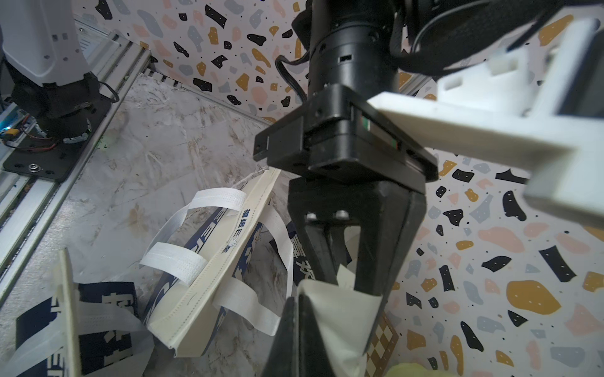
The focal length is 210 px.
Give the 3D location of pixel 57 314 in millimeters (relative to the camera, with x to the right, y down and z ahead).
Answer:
(-226, 111, 198)

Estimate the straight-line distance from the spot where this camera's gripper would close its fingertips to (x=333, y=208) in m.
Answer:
0.046

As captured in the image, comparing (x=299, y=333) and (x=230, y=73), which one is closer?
(x=299, y=333)

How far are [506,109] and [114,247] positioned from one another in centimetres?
49.5

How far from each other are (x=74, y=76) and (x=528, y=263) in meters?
0.813

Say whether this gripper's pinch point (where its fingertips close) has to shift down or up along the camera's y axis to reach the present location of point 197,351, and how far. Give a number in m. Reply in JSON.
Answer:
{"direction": "down", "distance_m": 0.085}

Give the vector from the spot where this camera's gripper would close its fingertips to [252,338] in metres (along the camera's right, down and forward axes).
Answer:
(-0.088, 0.221, 0.311)

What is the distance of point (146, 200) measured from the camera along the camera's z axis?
41.7 cm

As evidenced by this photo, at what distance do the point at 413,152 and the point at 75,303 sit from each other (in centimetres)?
22.5

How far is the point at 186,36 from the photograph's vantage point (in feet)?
1.848

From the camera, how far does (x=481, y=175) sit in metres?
0.490

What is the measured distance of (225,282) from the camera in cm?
20.6

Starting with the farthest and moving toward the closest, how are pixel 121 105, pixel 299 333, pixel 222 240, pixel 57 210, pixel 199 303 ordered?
pixel 121 105 > pixel 57 210 > pixel 222 240 > pixel 199 303 > pixel 299 333

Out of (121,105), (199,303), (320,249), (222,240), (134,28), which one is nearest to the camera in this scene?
(320,249)

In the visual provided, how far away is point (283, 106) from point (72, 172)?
0.568 meters

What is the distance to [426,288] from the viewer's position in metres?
0.535

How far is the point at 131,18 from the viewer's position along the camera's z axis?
52.7 cm

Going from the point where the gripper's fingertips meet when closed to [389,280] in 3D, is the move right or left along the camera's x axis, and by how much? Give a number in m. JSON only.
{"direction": "right", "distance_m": 0.043}

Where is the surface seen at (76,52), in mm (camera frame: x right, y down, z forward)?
(-301, -171, 287)

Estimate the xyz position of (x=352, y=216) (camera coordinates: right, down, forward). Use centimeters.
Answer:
(2.6, 1.3, 10.2)

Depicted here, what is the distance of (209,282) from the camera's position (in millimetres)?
180

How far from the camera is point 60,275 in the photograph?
14.3 centimetres

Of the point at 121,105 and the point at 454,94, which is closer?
the point at 454,94

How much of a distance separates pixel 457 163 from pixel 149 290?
718mm

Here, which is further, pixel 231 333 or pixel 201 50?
pixel 201 50

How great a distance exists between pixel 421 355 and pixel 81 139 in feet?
2.791

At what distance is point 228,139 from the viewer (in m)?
0.596
